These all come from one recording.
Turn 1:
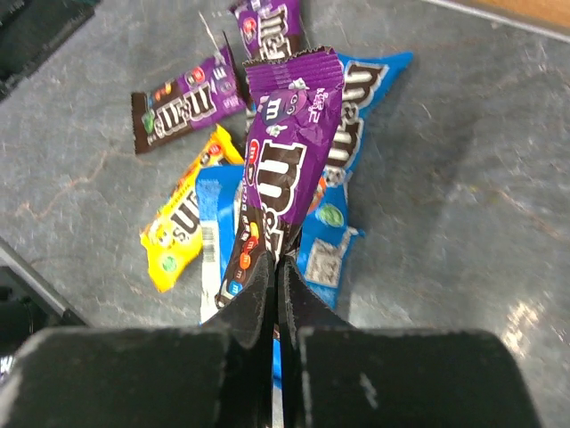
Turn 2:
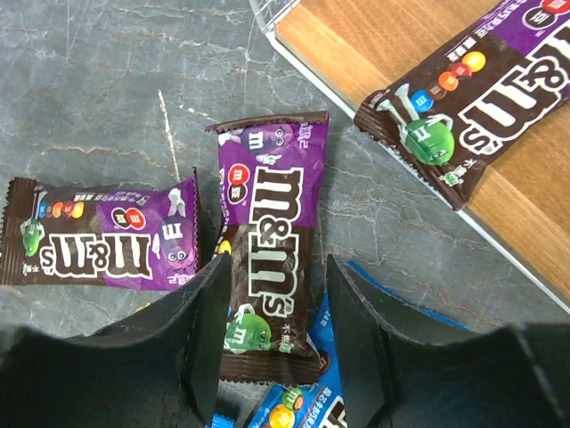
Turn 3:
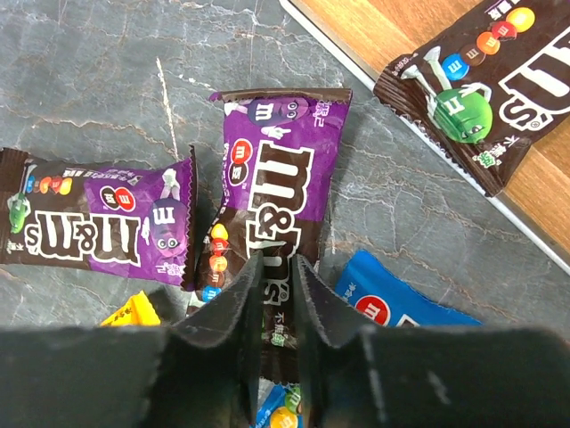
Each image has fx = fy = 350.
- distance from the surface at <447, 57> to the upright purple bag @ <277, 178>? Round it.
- 3 inches
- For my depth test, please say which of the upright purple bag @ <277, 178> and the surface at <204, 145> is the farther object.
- the surface at <204, 145>
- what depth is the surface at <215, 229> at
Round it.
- 6 inches
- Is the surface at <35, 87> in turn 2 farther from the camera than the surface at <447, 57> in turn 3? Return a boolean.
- true
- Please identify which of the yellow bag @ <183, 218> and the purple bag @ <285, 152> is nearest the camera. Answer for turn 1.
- the purple bag
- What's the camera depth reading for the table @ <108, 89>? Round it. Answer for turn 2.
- 9 inches
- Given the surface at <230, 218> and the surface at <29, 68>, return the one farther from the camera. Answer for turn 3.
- the surface at <29, 68>
